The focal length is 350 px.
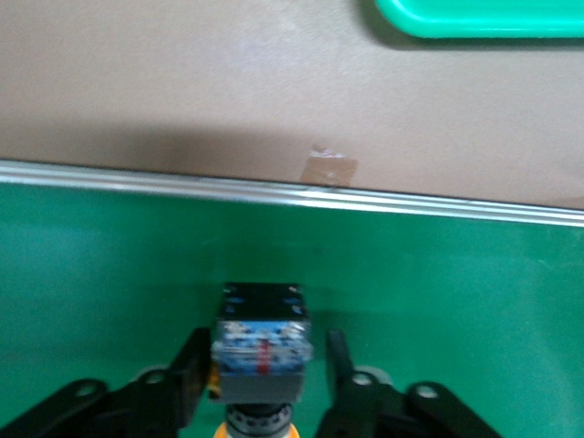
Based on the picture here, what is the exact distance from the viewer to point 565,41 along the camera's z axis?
0.20 meters

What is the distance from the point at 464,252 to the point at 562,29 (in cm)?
12.2

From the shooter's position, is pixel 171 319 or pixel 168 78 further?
pixel 168 78

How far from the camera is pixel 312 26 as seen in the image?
182 millimetres

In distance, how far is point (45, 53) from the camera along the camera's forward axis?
6.88 inches

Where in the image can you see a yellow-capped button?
[221, 432]

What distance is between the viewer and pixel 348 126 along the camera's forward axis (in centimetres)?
20.1

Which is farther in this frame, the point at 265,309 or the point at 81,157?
the point at 81,157

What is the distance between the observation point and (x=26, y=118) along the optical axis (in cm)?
18.4

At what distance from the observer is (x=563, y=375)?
0.19 m

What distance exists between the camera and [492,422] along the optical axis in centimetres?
19.1

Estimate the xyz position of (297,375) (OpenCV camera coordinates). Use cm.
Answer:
(0.1, 5.4, 12.2)

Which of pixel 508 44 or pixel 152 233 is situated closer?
pixel 152 233

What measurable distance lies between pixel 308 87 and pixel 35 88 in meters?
0.14

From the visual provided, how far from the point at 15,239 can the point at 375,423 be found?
0.474 ft

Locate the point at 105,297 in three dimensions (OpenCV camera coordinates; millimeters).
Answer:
(-79, 33, 147)

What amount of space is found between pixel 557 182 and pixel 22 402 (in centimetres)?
31.8

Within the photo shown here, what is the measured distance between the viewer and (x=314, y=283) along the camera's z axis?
154mm
